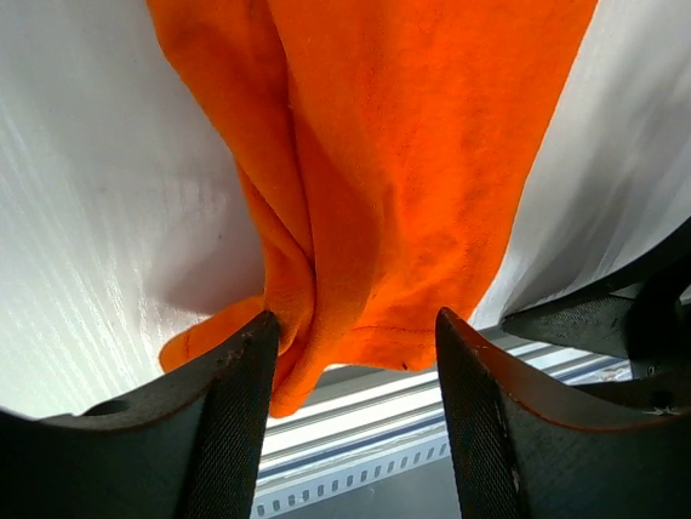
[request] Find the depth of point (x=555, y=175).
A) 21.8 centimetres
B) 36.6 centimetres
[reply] A)
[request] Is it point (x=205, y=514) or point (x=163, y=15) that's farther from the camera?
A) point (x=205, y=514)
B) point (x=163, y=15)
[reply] B)
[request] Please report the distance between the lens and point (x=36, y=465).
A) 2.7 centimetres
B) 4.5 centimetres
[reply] B)
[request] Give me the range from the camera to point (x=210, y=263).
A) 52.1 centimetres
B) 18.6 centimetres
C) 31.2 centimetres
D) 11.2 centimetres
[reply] B)
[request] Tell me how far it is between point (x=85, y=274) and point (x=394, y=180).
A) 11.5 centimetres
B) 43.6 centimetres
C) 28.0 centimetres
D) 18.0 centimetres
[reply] A)
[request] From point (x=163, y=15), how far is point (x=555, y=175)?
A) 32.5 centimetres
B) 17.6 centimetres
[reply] B)
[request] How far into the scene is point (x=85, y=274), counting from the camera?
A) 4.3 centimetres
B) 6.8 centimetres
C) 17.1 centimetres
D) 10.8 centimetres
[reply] C)
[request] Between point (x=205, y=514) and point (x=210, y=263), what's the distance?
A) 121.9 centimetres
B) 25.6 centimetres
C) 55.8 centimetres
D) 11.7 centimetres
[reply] D)
